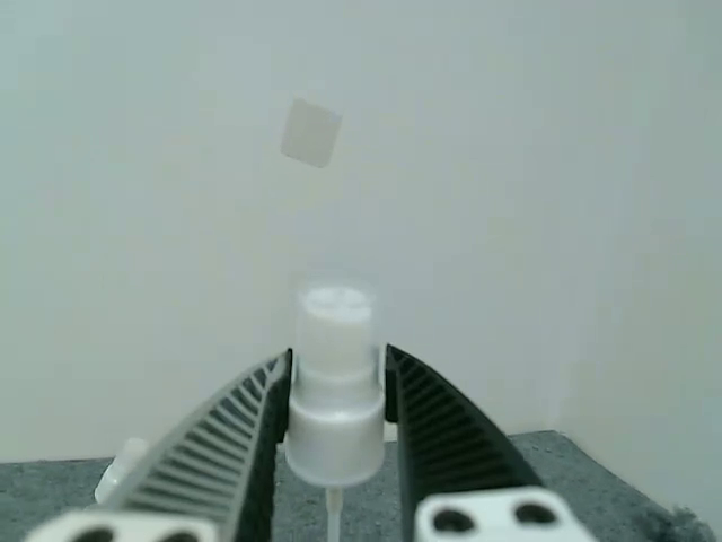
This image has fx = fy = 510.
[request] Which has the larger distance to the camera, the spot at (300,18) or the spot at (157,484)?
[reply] the spot at (300,18)
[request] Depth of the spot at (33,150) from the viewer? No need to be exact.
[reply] around 427 mm
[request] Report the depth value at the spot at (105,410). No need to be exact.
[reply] around 512 mm
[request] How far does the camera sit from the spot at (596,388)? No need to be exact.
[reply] around 767 mm
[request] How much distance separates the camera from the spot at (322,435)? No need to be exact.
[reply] around 116 mm
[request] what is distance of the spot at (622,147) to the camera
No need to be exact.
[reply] around 686 mm
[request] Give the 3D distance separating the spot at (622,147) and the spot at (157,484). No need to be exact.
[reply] around 746 mm
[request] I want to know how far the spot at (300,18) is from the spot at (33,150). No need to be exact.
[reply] around 264 mm
